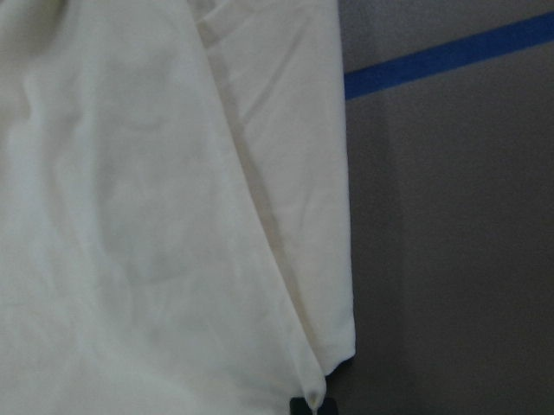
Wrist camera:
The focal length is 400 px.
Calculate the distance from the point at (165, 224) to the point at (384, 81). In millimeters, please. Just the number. 107
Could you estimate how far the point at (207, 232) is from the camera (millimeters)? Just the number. 168
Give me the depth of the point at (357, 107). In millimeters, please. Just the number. 157
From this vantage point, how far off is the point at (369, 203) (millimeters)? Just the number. 158
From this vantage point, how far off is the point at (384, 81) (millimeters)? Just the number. 155
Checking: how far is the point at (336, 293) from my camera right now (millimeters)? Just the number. 159
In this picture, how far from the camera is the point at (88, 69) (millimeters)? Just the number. 173
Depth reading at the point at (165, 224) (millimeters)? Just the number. 171
